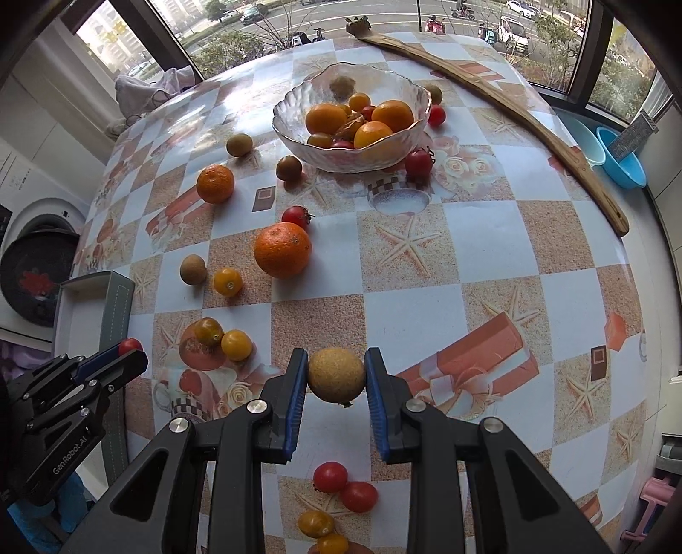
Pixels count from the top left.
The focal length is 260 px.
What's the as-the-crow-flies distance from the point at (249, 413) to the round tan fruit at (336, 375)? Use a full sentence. The point at (249, 413) and the round tan fruit at (336, 375) sit about 0.039 metres from each other.
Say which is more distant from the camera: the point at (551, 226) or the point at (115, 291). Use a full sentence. Between the point at (551, 226) and the point at (115, 291), the object deeper in the scene is the point at (115, 291).
